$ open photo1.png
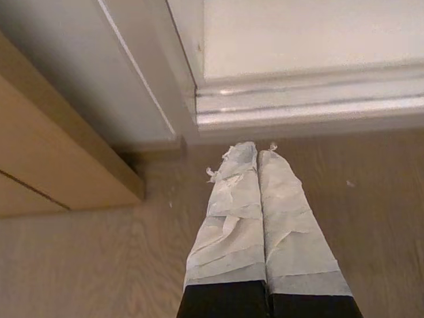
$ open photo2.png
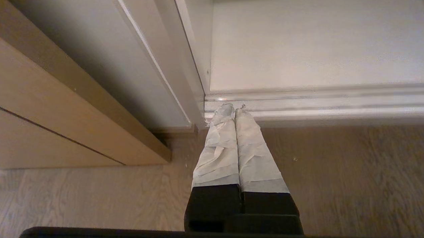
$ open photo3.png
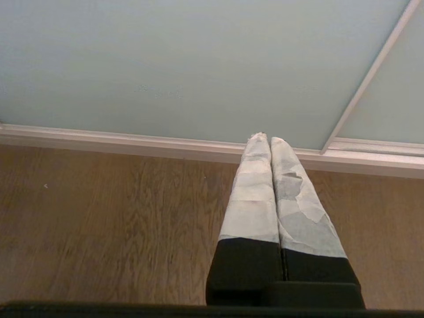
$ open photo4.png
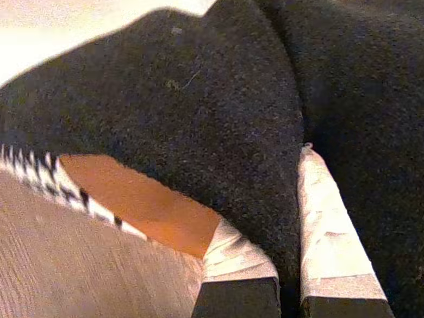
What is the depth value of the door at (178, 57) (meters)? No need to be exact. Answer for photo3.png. 0.50 m
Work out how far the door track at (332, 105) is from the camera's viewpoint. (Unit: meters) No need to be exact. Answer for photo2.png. 0.69 m
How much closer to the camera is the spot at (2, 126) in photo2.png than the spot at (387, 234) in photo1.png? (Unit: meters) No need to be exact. 0.25 m
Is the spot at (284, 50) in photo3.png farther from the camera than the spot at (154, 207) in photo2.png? no
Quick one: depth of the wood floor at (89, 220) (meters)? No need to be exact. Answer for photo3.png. 0.71 m
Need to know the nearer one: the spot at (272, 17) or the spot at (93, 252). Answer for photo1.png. the spot at (93, 252)
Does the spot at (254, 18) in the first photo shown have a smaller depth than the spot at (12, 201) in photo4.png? no
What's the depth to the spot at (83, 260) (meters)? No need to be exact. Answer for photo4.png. 0.71 m
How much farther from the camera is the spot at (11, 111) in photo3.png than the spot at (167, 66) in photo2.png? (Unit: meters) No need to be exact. 0.29 m
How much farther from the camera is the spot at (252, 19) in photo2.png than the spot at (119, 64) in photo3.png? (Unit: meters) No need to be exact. 0.29 m
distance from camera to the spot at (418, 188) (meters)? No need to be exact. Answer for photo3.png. 0.70 m
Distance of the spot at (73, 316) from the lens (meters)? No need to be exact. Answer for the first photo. 0.64 m
